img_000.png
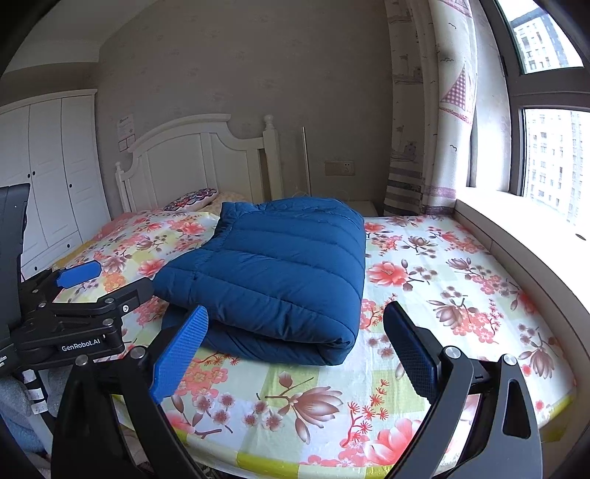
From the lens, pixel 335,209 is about 15.9 inches away.
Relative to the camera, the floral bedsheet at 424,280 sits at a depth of 13.4 inches.
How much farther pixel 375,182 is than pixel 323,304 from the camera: 41.2 inches.
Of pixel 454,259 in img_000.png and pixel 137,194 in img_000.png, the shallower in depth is pixel 454,259 in img_000.png.
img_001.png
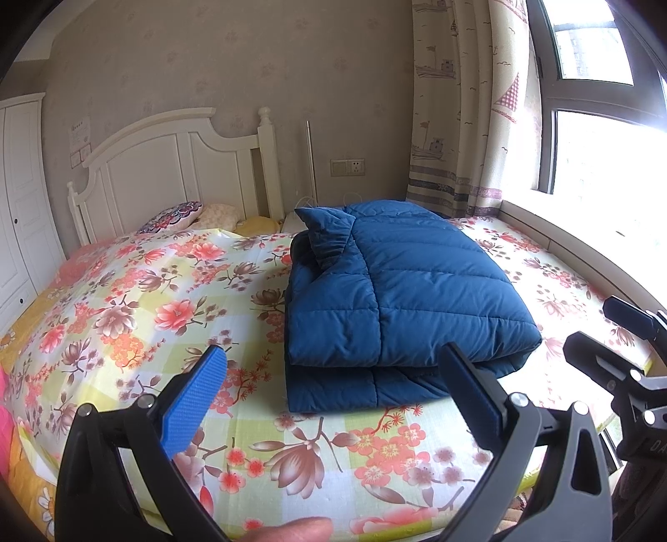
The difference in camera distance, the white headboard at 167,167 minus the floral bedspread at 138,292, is 27.9 inches.
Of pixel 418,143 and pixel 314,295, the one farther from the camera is pixel 418,143.
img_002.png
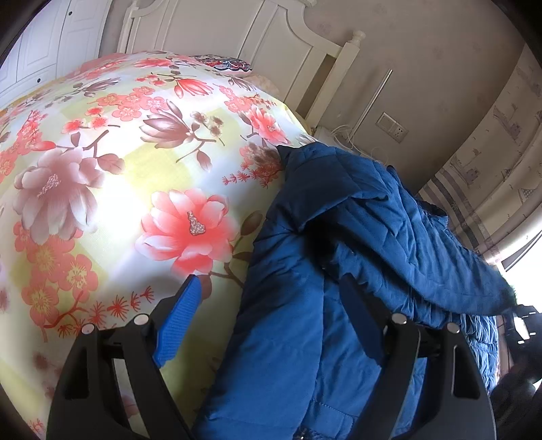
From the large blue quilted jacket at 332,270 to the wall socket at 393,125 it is 41.8 inches.
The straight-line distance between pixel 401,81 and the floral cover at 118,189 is 44.9 inches.
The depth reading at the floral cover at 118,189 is 4.6 inches.
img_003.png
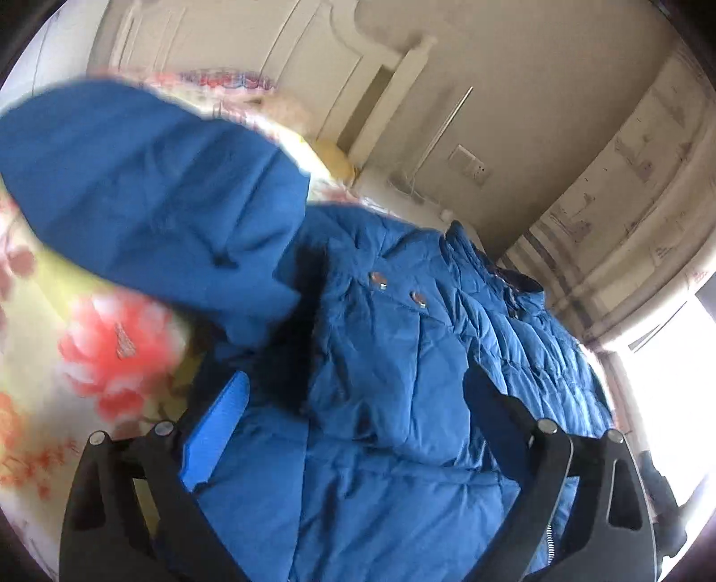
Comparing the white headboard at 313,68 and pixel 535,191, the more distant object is pixel 535,191.
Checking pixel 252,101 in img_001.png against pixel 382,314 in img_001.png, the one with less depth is pixel 382,314 in img_001.png.
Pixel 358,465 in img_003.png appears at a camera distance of 4.3 inches.
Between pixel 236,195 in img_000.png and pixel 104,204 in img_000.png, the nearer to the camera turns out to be pixel 236,195 in img_000.png.
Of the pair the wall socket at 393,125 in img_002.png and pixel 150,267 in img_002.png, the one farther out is the wall socket at 393,125 in img_002.png.
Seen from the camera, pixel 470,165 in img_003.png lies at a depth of 35.3 inches.
